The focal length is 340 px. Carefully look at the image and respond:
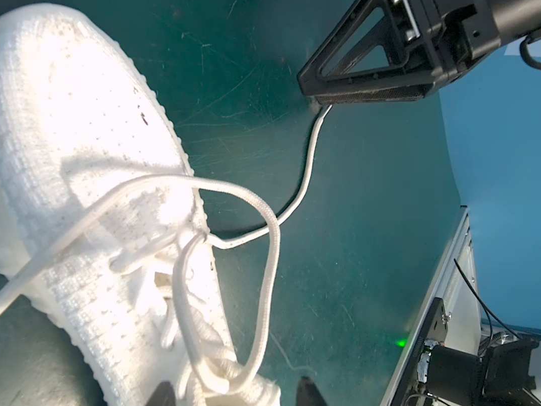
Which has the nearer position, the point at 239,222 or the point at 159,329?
the point at 159,329

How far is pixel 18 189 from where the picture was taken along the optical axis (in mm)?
105

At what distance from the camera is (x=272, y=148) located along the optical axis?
0.831 feet

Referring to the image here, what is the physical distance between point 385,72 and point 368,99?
20 mm

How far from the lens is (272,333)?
0.260 metres

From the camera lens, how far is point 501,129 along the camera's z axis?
0.558m

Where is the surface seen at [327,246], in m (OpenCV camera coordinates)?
(0.049, 0.037, 0.315)

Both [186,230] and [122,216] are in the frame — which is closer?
[122,216]

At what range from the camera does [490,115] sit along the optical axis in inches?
21.80

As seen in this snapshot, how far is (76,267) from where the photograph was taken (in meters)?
0.114

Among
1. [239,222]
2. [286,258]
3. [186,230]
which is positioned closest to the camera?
[186,230]

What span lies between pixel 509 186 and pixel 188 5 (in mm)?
604

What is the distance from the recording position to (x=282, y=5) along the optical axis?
0.845ft

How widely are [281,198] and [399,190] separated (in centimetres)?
22.8

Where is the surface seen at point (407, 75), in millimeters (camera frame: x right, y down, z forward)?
(75, -67, 198)

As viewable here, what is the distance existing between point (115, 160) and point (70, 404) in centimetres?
10.9

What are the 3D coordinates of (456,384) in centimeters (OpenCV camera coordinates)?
(22.9, 21.1, 45.4)

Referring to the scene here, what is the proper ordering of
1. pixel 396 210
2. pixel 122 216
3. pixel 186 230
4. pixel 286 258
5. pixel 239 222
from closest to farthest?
pixel 122 216
pixel 186 230
pixel 239 222
pixel 286 258
pixel 396 210

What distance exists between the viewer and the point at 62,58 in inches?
4.50

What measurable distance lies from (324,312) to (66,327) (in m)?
0.234

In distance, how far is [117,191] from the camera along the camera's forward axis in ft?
0.411

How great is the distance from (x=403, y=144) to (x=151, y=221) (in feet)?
1.251

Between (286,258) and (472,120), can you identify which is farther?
(472,120)
